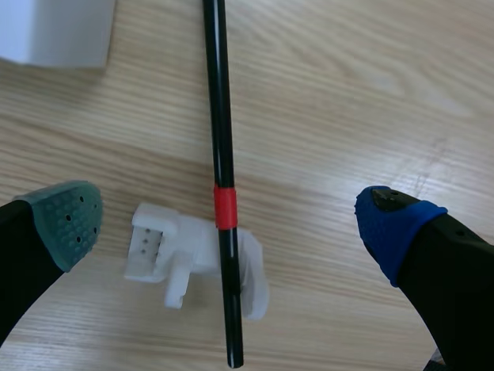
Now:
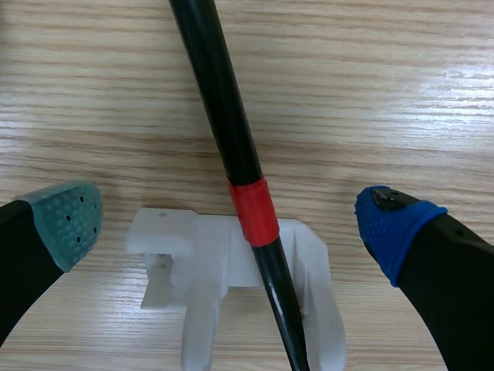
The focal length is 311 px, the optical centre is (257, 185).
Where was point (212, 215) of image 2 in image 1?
[189, 216]
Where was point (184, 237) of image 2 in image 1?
[174, 222]
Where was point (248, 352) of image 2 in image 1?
[183, 349]
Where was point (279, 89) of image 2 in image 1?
[250, 144]
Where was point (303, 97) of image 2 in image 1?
[262, 151]
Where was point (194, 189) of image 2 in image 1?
[182, 196]
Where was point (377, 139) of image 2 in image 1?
[300, 184]
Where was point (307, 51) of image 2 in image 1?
[269, 127]
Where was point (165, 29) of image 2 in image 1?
[195, 97]
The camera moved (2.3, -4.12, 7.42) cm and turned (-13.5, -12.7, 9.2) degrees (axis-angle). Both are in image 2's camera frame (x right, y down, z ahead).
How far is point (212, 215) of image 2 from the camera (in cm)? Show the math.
In image 1: (189, 216)
Lens distortion: small
Without the rotation = (189, 216) rotated by (13.5, 12.7, -9.2) degrees = (259, 147)
Disparity in y = 147 − 215 = -68 px
Pixels from centre = 147 − 185 = -38 px
Depth = (focal length × move down − pixels from centre × move ahead) / disparity = (311 × (-4.12) − (-38) × 7.42) / (-68) = (-1281.32 − (-281.96)) / (-68) = -999.36 / (-68) = 14.7 cm
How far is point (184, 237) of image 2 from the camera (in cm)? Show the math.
In image 1: (174, 222)
Lens distortion: small
Without the rotation = (174, 222) rotated by (13.5, 12.7, -9.2) degrees = (246, 155)
Disparity in y = 155 − 237 = -82 px
Pixels from centre = 155 − 185 = -30 px
Depth = (focal length × move down − pixels from centre × move ahead) / disparity = (311 × (-4.12) − (-30) × 7.42) / (-82) = (-1281.32 − (-222.6)) / (-82) = -1058.72 / (-82) = 12.9 cm
